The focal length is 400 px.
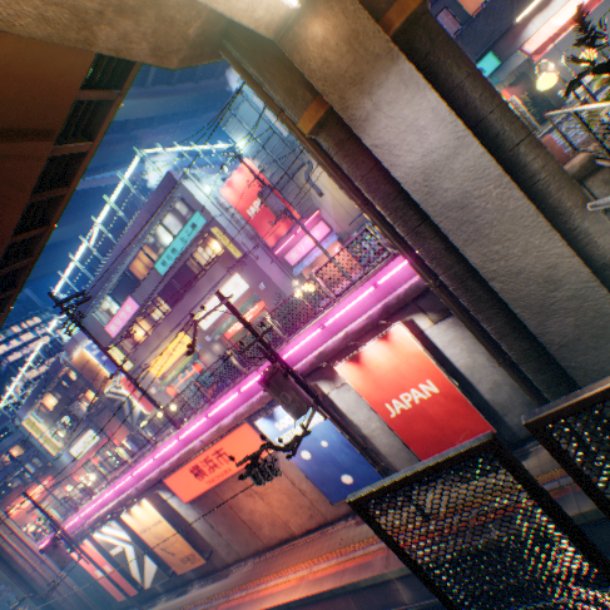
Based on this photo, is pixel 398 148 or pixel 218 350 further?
pixel 218 350

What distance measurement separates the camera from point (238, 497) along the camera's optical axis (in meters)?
17.9

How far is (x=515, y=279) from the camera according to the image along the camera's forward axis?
837cm

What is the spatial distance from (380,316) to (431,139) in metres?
5.66

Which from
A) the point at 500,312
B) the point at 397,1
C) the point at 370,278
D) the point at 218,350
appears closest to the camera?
the point at 397,1

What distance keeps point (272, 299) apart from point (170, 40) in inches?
783

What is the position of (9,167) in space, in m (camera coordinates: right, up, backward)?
(-5.59, 2.60, -7.35)

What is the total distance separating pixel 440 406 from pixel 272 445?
536 cm

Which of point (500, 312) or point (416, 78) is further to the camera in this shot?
point (500, 312)

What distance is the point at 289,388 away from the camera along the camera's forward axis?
11.5 metres

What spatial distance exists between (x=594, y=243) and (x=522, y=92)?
14365 millimetres

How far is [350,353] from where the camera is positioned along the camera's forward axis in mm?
13283

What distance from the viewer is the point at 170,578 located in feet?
69.1

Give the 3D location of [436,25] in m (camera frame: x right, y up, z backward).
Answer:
(2.42, 5.18, -7.60)

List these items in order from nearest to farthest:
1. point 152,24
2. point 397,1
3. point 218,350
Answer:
point 152,24
point 397,1
point 218,350

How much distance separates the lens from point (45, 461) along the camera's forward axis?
55269 millimetres

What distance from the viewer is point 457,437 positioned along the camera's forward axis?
492 inches

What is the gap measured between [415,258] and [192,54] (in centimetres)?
657

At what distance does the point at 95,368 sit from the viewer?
3796cm

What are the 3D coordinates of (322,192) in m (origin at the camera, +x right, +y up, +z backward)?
(1.01, 6.81, -24.39)

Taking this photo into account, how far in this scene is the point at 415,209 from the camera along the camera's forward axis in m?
8.81

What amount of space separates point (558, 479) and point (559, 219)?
713 cm

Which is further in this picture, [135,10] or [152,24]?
[152,24]
